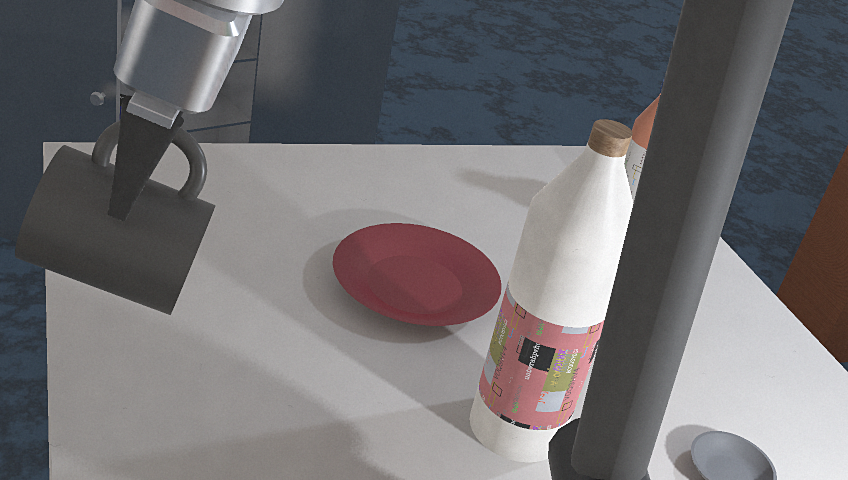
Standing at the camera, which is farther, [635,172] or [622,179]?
[635,172]

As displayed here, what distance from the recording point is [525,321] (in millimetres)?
792

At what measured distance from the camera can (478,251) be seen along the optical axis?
1095 mm

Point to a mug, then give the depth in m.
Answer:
(108, 243), 0.530 m

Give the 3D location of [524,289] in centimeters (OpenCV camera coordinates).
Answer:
(8.1, 4.0, 78.4)

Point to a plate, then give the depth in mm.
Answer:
(417, 274), 1066 mm

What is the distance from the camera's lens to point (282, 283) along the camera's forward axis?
39.97 inches

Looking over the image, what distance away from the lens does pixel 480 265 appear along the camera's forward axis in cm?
108.0

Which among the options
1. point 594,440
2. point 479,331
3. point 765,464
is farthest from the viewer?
point 479,331

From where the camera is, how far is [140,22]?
44.4 centimetres

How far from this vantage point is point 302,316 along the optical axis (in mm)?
977

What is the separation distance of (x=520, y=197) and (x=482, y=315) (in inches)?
11.71

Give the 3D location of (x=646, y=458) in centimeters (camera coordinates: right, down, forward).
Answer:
(14.7, 14.5, 64.8)

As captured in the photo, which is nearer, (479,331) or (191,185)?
(191,185)

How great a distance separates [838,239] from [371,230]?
5.209 feet

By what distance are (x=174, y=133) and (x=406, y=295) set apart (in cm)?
57.6

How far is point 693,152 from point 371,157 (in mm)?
787

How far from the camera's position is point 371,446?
847 millimetres

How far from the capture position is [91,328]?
906mm
